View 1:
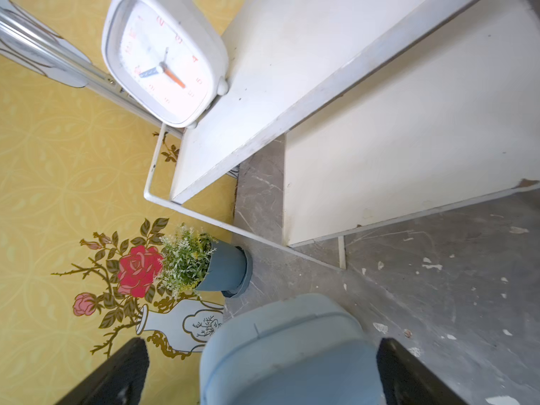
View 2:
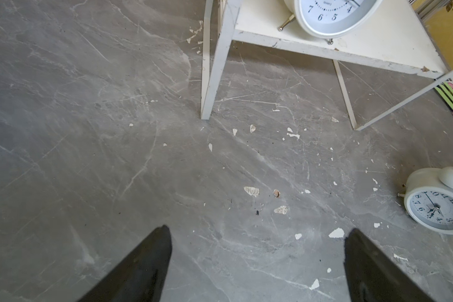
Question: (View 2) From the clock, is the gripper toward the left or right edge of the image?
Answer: left

